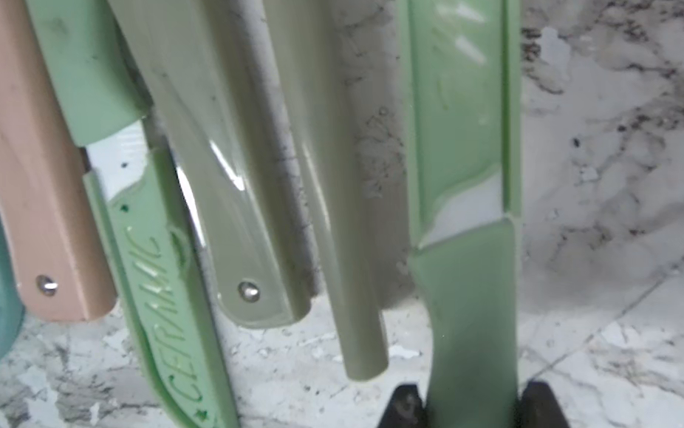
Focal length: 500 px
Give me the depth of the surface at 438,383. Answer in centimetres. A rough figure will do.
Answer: 8 centimetres.
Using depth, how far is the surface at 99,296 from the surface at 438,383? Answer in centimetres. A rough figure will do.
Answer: 10 centimetres.
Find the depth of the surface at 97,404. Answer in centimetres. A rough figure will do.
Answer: 18 centimetres.
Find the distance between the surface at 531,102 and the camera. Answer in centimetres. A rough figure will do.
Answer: 10 centimetres.
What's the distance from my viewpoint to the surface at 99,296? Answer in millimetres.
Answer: 149 millimetres.
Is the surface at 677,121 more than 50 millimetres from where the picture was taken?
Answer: Yes.
